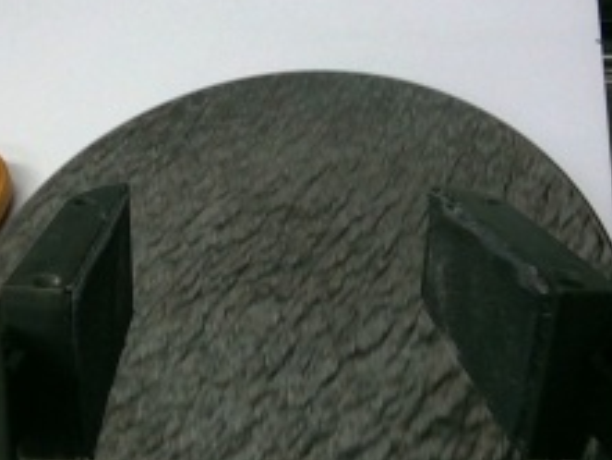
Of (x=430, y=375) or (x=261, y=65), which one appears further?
(x=261, y=65)

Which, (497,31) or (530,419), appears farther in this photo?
(497,31)

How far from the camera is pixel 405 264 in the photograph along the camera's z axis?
20.1 cm

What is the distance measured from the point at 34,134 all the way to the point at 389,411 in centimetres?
22.7

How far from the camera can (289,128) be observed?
0.243m

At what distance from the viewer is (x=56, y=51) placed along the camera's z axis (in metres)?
0.344

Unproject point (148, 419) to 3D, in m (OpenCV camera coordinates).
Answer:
(-0.048, 0.057, 0.181)

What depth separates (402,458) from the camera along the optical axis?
164mm

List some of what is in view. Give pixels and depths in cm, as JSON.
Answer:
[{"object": "plate", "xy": [281, 220], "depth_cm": 21.8}]

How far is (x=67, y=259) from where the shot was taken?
7.4cm

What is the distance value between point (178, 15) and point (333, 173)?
181mm

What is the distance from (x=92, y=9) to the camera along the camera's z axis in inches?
14.56

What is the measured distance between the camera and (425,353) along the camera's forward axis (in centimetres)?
18.1

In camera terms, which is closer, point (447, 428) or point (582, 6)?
point (447, 428)

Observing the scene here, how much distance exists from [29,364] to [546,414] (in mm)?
64

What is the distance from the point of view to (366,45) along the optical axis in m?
0.298

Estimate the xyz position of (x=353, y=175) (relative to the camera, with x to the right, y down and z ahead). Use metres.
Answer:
(0.017, -0.020, 0.225)

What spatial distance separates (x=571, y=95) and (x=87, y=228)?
230 millimetres
